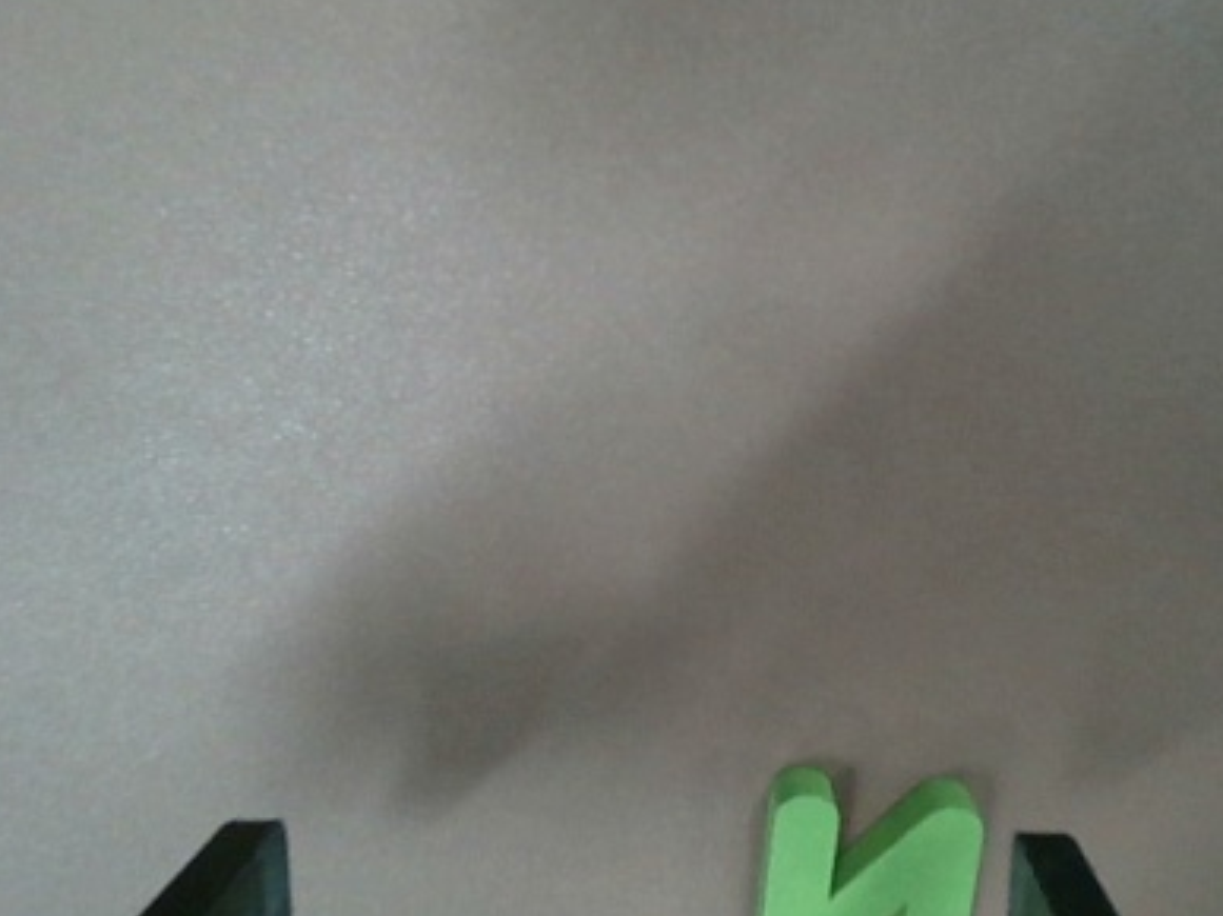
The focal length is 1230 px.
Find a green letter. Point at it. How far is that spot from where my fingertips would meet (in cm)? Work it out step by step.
Where the fingertips would meet: pixel (650, 890), depth ~ 16.4 cm
Green letter: pixel (911, 870), depth ~ 17.2 cm
Ahead = object depth - fingertip depth = 17.2 - 16.4 = 0.8 cm
Right of the fingertips ~ 3.6 cm
Down from the fingertips ~ 0.0 cm
Total distance = sqrt(ahead**2 + right**2 + down**2) = sqrt(0.8**2 + 3.6**2 + 0.0**2) = 3.7 cm
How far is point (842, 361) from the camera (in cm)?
16.4
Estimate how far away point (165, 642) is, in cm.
16.9
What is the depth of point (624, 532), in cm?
16.8
